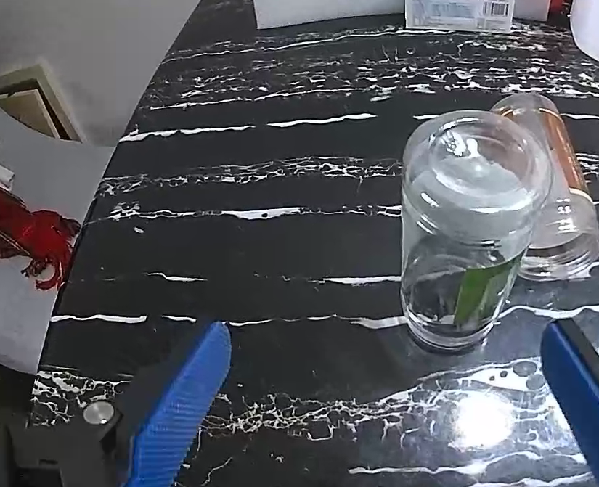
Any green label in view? Yes
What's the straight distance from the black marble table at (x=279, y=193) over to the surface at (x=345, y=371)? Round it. Around 0.15 m
